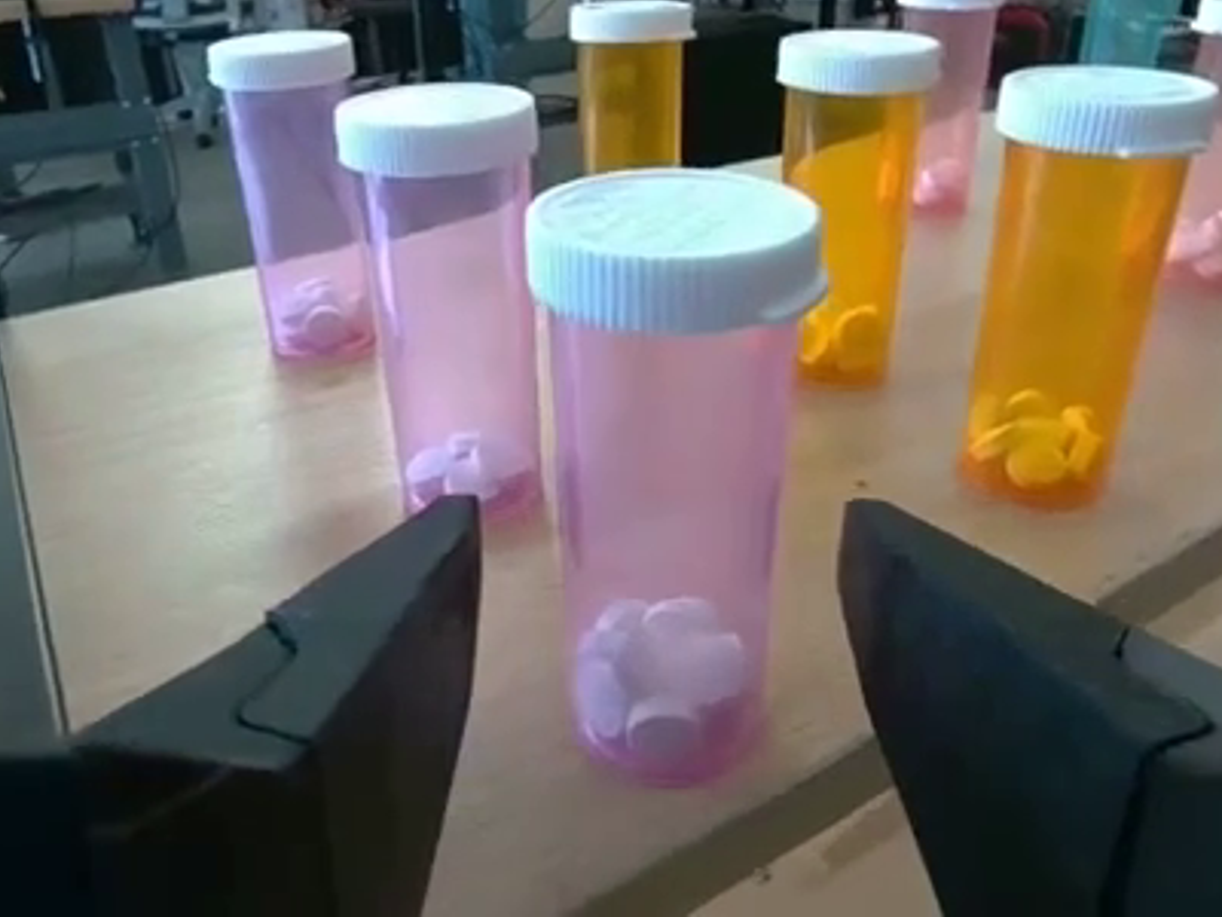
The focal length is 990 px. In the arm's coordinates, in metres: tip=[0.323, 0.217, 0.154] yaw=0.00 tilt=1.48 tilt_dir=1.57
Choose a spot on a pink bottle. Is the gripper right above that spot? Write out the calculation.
Pink bottle: at (670, 472)
Where the gripper would land: (681, 547)
Error right in the image: about -0.002 m
Error up in the image: about -0.007 m (as if seen from straight overhead; perspective puts the point's pixel above the landing spot)
Image right, in the arm's axes = (cos(yaw), sin(yaw)) = (cos(0.00), sin(0.00)) = (1.000, 0.000)
Image up, in the arm's axes = (-sin(yaw), cos(yaw)) = (0.000, 1.000)
Move = error right * image right + error up * image up = -0.002 * (1.000, 0.000) + (-0.007) * (0.000, 1.000) = (-0.002, -0.007) m
Target = tip + move = (0.323, 0.217) + (-0.002, -0.007) = (0.321, 0.210) m
Length of the move = sqrt((-0.002)^2 + (-0.007)^2) = 0.007 m
Lined up (within 0.02 m)? 0.007 < 0.02, so yes
